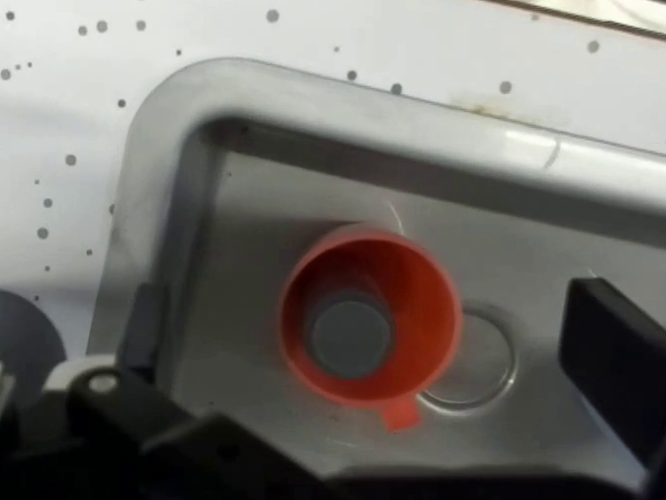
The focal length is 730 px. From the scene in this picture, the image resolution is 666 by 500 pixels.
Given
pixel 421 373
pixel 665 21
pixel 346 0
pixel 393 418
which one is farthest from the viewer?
pixel 665 21

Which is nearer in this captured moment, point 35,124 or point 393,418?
point 35,124

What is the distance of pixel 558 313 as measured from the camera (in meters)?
0.269

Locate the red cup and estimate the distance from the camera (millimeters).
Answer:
[426,316], 220 millimeters

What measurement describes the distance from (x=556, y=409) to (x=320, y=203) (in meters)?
0.115

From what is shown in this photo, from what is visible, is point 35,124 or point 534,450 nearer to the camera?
point 35,124

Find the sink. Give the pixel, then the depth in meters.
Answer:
(455, 139), 0.194 meters

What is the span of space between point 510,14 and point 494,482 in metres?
0.130

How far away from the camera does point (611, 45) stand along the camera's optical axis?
0.192 m

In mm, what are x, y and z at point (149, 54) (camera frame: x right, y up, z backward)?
(-49, 53, -190)

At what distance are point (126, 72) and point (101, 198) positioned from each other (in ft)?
0.118

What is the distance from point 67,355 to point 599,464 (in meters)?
0.196

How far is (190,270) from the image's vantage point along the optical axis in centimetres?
25.6

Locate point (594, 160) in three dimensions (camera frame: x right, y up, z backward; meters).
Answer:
(0.066, 0.023, -0.194)

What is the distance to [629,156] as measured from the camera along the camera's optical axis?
194 millimetres

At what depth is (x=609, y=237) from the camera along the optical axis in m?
0.262

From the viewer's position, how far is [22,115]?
0.192 m

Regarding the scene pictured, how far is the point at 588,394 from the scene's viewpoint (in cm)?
15.8

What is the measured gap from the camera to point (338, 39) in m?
0.190
